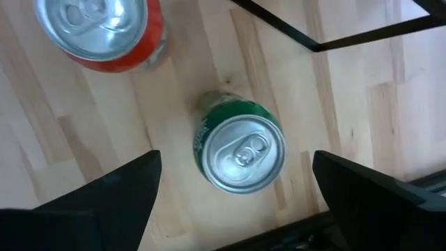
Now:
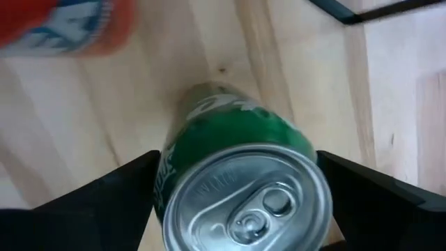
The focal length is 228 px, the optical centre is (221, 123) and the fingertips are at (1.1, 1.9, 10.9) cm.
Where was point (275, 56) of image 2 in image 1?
[265, 72]
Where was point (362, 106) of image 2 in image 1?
[328, 107]
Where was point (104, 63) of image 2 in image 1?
[148, 76]
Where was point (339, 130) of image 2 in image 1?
[312, 125]
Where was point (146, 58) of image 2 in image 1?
[176, 73]
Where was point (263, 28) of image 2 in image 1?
[256, 53]
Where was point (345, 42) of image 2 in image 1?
[313, 63]
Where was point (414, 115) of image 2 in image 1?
[367, 114]
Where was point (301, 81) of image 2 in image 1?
[283, 89]
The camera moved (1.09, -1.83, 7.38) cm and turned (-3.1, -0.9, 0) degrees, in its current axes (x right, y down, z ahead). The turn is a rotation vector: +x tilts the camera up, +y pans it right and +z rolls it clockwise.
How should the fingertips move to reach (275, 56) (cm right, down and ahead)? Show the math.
Match in image 1: (265, 72)
Lens distortion: small
With the camera's turn undone = (265, 72) rotated by (3.1, 0.9, 0) degrees = (269, 59)
Parallax in x = 269 - 275 = -6 px, too small to triangulate
Depth by eye: about 17.8 cm
Right of the camera = (x - centre x) * depth / focal length = (275 - 221) * 17.8 / 228 = 4.2 cm
Down from the camera = (y - centre y) * depth / focal length = (56 - 123) * 17.8 / 228 = -5.2 cm
From the fingertips = (right, down, depth) - fingertips = (4.2, -5.2, 17.8) - (1.1, 1.9, 10.9) = (3.1, -7.1, 6.9) cm
If I closed now, would that point be between the fingertips? no
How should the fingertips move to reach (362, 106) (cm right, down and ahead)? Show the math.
Match in image 1: (328, 107)
Lens distortion: small
With the camera's turn undone = (328, 107) rotated by (3.1, 0.9, 0) degrees = (333, 94)
Parallax in x = 333 - 362 = -29 px
Pixels from centre = 333 - 221 = 112 px
Depth = (focal length * move right - pixels from centre * move ahead) / parallax = (228 * 1.09 - 112 * 7.38) / (-29) = (248.52 - 826.56) / (-29) = -578.04 / (-29) = 19.9 cm
Right of the camera: about 12.5 cm
Down from the camera: about -1.5 cm
From the fingertips = (right, down, depth) - fingertips = (12.5, -1.5, 19.9) - (1.1, 1.9, 10.9) = (11.4, -3.4, 9.0) cm
If I closed now, would that point be between the fingertips? no
